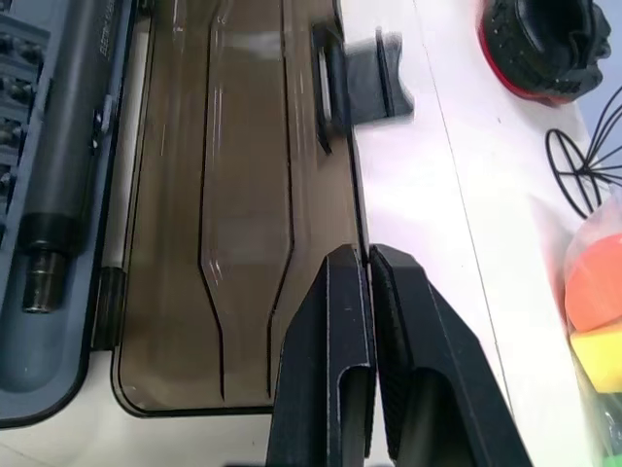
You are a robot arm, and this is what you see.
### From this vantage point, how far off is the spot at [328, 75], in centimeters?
12.9

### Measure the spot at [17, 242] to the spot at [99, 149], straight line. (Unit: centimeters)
4.3

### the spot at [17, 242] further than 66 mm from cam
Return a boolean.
true

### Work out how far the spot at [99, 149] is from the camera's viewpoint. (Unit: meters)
0.144

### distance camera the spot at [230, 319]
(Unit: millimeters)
133

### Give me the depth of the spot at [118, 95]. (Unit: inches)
6.1

